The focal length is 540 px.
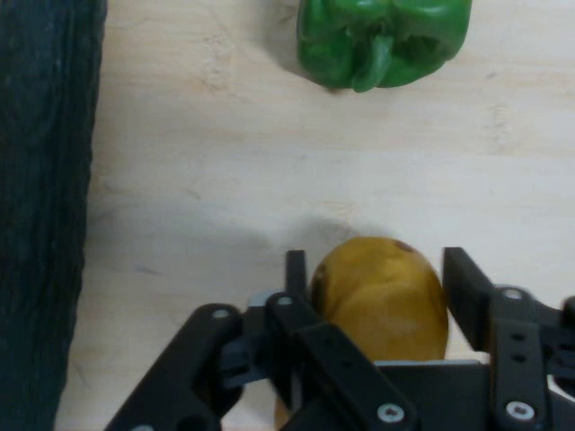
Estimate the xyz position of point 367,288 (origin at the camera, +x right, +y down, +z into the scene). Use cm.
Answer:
(2.5, 2.3, 16.7)

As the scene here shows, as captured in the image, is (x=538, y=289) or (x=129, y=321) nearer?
(x=129, y=321)

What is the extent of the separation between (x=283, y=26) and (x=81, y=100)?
92mm

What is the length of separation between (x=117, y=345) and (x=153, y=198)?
61 millimetres

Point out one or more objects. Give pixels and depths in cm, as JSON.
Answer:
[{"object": "yellow fruit", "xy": [381, 304], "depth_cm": 16.5}]

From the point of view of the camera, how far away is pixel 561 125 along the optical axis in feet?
0.817

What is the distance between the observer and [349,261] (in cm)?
18.1

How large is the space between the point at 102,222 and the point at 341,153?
0.343 feet

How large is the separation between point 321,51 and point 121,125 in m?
0.088

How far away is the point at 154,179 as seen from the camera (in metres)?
0.227

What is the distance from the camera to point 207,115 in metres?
0.231

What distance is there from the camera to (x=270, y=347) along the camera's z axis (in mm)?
143

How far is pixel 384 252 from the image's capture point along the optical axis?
181mm

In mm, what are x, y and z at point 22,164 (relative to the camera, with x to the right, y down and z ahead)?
(-92, -17, 190)

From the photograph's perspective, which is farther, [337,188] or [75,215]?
[337,188]

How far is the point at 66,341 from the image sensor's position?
0.656 feet

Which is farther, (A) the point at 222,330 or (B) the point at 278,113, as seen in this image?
(B) the point at 278,113

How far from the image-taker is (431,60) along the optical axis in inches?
8.33
